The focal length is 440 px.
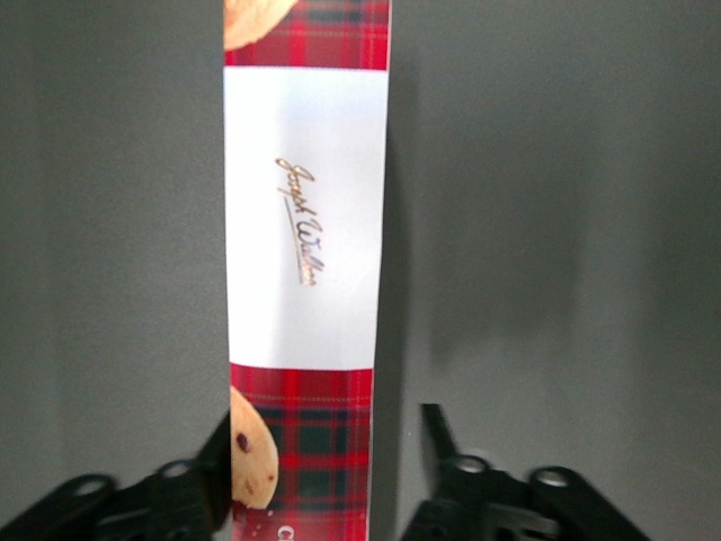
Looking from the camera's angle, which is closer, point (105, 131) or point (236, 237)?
point (236, 237)

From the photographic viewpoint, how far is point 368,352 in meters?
0.107

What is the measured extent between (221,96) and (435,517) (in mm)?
170

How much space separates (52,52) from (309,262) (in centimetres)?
16.2

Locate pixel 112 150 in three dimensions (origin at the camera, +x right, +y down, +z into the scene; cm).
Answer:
(-10.6, -5.3, 18.3)

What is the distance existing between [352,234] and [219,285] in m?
0.107

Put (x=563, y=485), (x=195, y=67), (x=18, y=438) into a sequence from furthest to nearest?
(x=18, y=438)
(x=195, y=67)
(x=563, y=485)

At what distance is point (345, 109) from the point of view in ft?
0.330

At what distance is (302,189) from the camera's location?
0.335 feet

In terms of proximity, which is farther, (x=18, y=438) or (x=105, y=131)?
(x=18, y=438)

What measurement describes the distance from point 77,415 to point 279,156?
6.96 inches

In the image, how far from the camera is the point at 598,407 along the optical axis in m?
0.196

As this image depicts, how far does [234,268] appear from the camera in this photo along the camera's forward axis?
10.6 centimetres

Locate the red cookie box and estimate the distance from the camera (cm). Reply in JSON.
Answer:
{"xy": [302, 258], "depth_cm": 10.4}

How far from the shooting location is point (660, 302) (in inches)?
7.41

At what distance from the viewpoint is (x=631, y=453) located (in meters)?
0.199

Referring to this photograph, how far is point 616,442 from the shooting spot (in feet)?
0.650

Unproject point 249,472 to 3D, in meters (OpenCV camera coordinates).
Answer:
(-0.030, 0.051, 0.112)
